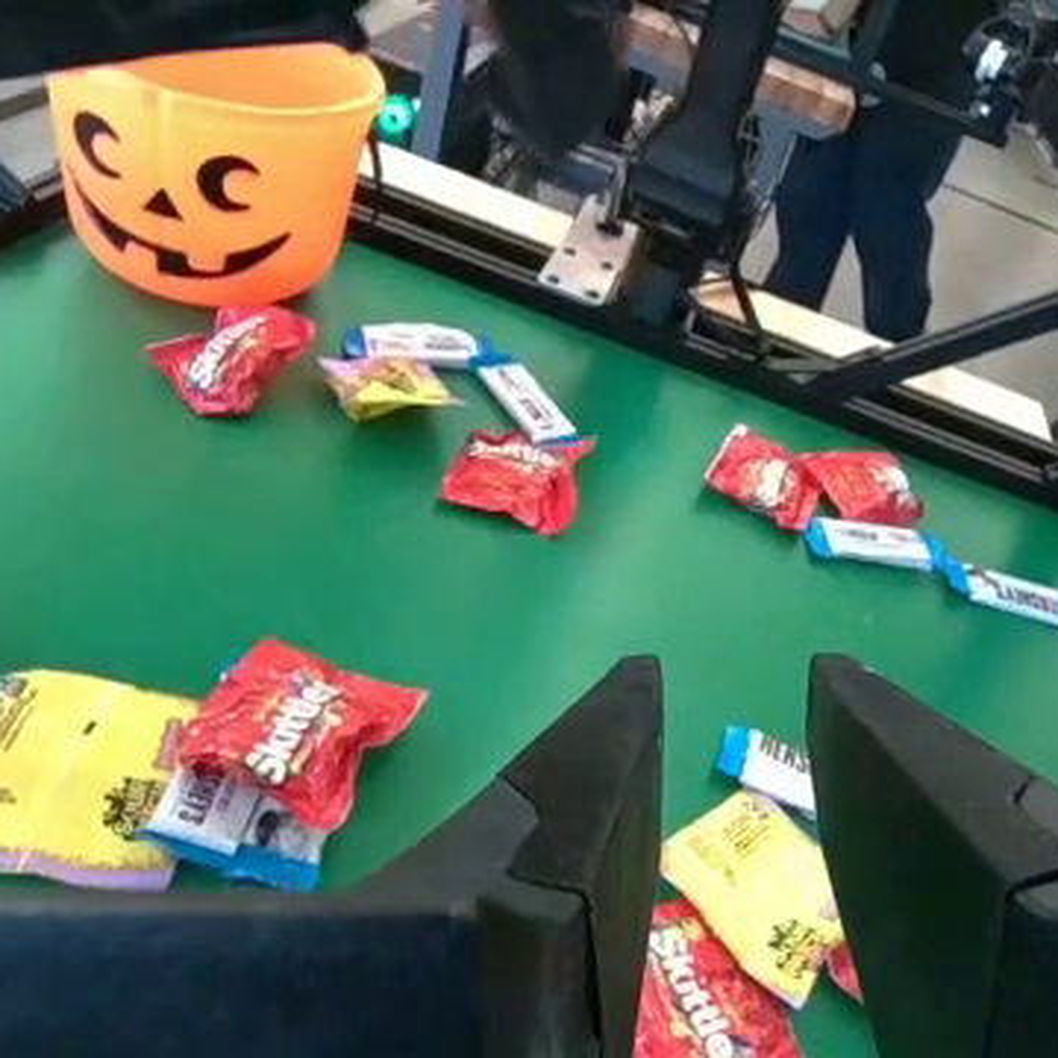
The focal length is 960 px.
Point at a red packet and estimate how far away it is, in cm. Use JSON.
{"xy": [218, 365], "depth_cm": 50.1}
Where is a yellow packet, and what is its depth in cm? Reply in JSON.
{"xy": [742, 862], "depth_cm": 39.0}
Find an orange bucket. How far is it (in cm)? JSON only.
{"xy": [213, 136], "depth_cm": 47.9}
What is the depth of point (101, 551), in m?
0.414
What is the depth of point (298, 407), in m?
0.528
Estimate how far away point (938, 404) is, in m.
0.748
